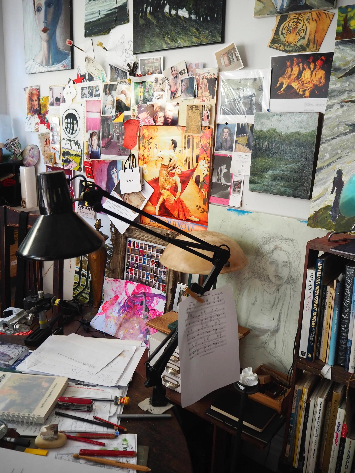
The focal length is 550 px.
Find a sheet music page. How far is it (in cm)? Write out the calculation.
Location: (208, 344)
Edge pixels: (200, 399), (215, 289)
Size in the image = √((215 − 200)² + (399 − 289)²) = 111 px
Actual size ≈ 25.1 cm
Depth = focal length × actual size ÷ size in the image = 550 × 25.1 ÷ 111 = 124.4 cm
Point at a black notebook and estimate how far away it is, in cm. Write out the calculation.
Location: (251, 412)
Edge pixels: (214, 400), (271, 420)
Size in the image = √((271 − 214)² + (420 − 400)²) = 60 px
Actual size ≈ 17.3 cm
Depth = focal length × actual size ÷ size in the image = 550 × 17.3 ÷ 60 = 158.6 cm
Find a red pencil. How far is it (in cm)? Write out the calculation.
Location: (107, 452)
Edge pixels: (79, 452), (136, 453)
Size in the image = √((136 − 79)² + (453 − 452)²) = 57 px
Actual size ≈ 12.6 cm
Depth = focal length × actual size ÷ size in the image = 550 × 12.6 ÷ 57 = 121.6 cm
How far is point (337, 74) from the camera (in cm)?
151.6
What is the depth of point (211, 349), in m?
1.254
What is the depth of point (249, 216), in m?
1.778
